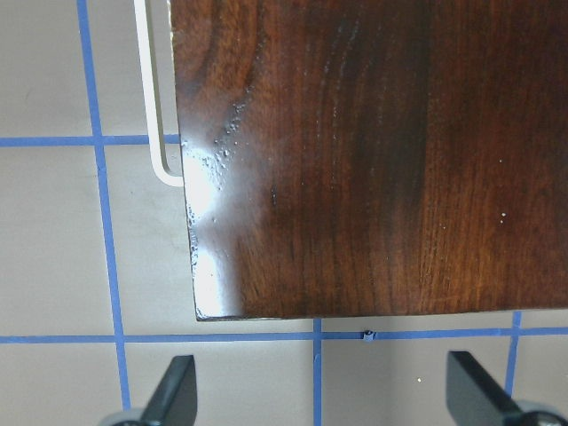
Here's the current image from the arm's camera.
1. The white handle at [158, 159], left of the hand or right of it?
From what I can see, left.
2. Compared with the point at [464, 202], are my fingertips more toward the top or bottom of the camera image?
The fingertips are nearer the bottom of the camera image than the point at [464, 202].
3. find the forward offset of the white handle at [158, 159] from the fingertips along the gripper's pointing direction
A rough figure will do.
Still 14cm.
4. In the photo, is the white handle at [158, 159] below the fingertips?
No.
